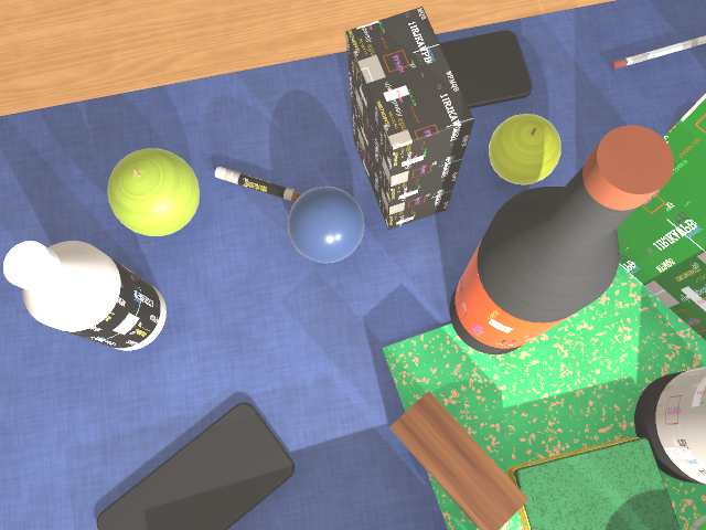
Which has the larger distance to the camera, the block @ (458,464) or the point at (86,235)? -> point at (86,235)
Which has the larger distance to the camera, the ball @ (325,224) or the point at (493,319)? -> ball @ (325,224)
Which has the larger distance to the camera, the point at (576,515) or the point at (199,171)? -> point at (199,171)
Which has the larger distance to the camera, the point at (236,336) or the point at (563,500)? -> point at (236,336)
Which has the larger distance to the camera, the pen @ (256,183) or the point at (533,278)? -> pen @ (256,183)
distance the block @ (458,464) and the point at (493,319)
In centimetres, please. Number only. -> 11.6
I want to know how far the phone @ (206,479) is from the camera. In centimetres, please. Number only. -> 49.1
